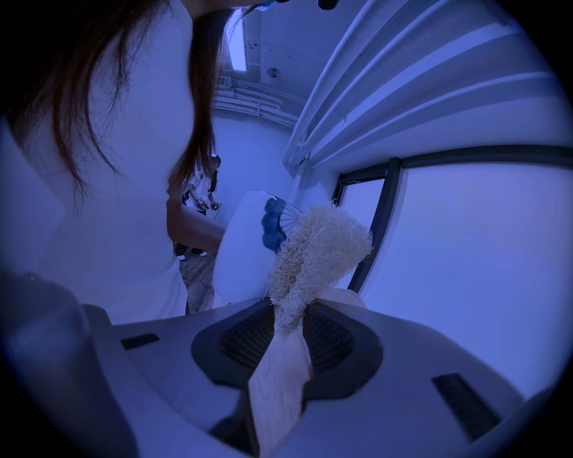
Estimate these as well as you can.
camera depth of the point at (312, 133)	1.36 meters
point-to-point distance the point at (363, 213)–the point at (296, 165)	1.72 meters
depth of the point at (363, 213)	1.28 meters
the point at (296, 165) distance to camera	2.49 meters
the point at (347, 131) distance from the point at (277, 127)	1.84 meters
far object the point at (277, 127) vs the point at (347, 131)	the point at (277, 127)
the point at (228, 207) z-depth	2.47 meters
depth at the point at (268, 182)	2.48 meters
